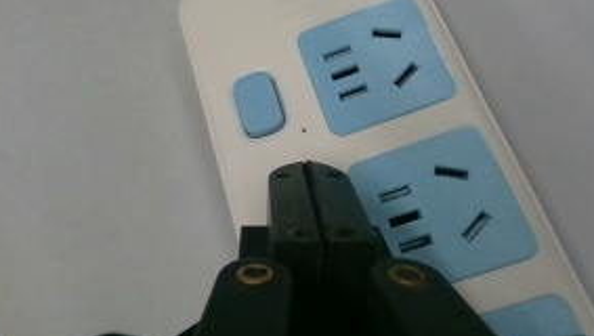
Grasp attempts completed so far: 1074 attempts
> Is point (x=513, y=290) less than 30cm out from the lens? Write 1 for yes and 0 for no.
1
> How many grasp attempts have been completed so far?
1074 attempts
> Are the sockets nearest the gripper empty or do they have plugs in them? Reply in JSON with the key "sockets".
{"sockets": "empty"}
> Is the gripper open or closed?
Closed
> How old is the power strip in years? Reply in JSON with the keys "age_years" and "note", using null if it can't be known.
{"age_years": null, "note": "The age can't be told from the photo."}
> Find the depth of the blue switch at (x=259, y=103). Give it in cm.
12.5cm
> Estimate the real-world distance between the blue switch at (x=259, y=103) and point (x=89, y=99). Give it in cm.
8.3cm
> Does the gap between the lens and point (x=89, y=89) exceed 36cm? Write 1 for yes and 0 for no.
0
